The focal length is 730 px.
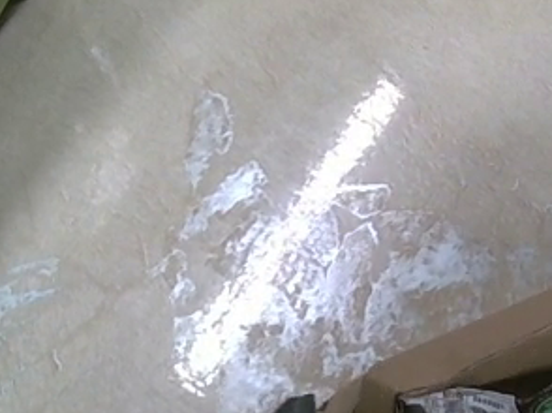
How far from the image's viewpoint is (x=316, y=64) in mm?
256

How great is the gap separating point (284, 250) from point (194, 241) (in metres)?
0.028

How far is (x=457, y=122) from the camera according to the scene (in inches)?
9.93

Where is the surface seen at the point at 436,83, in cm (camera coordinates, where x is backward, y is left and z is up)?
(-25.6, -5.6, 4.3)

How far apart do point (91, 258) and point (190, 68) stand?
7.0cm

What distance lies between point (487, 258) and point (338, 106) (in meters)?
0.072

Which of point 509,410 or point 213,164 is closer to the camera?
point 509,410

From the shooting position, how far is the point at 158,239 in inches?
9.38

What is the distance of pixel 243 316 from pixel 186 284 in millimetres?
20

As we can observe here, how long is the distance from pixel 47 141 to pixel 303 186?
80 mm

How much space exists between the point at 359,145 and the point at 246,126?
0.123ft

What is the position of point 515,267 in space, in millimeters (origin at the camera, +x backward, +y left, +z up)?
(-239, -81, -20)

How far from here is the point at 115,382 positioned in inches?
8.90

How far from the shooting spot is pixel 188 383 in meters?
0.226

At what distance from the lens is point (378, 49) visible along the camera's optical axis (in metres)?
0.258

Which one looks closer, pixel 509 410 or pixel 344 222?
pixel 509 410

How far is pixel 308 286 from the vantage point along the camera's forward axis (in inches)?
9.27

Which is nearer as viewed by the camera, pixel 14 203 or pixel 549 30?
pixel 14 203

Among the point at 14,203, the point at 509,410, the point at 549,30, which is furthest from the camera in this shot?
the point at 549,30

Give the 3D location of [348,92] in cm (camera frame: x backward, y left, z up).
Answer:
(-25.4, -2.5, 3.8)

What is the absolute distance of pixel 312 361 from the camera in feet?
0.751

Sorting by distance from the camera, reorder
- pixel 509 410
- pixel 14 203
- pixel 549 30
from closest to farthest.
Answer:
pixel 509 410 < pixel 14 203 < pixel 549 30

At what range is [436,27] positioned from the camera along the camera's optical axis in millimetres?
262
